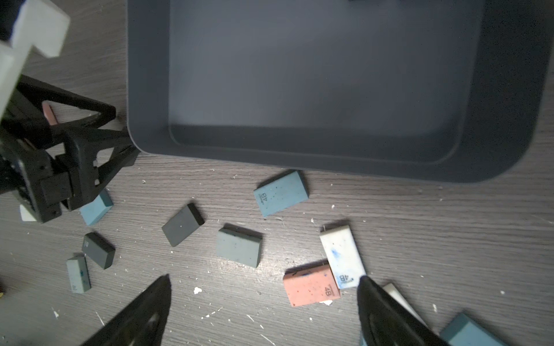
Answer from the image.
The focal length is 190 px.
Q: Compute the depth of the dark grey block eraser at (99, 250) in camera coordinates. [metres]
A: 0.248 m
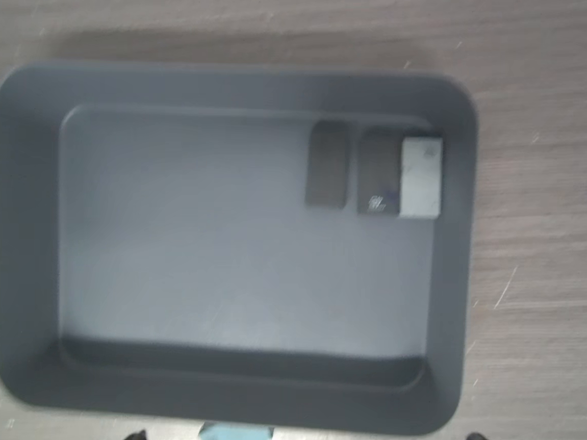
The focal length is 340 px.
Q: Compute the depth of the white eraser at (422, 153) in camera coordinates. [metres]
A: 0.212 m
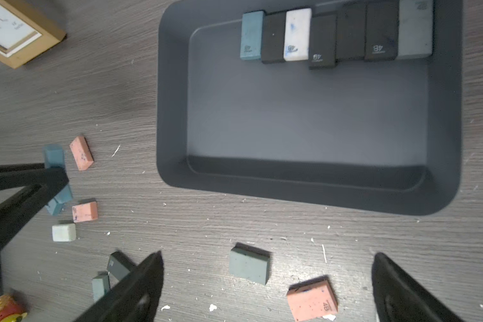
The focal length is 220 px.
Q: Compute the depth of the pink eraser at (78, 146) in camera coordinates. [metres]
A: 0.335 m
